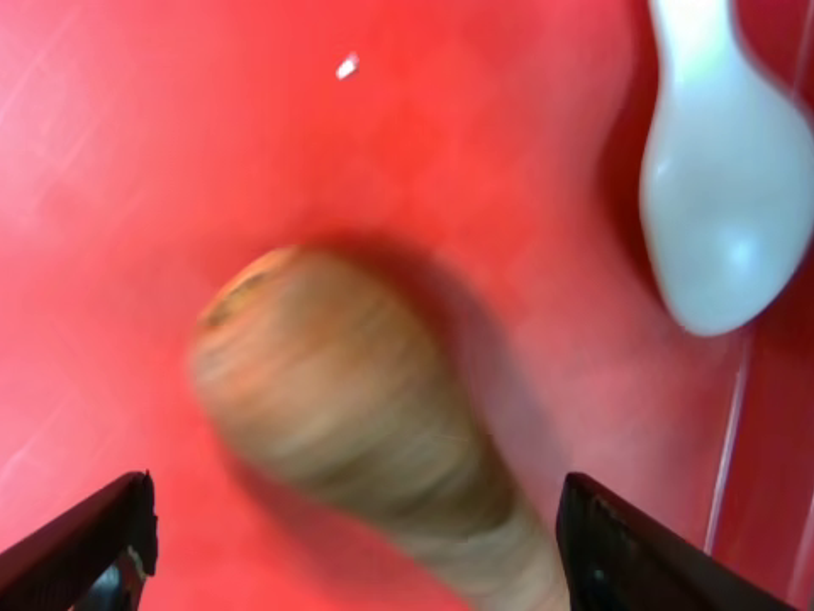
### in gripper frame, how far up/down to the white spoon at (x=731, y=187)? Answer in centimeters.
4.8 cm up

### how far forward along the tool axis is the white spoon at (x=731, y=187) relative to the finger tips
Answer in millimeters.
~29 mm

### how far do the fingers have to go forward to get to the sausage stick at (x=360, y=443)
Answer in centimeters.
~1.7 cm

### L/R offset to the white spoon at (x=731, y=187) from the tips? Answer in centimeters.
6.9 cm to the right

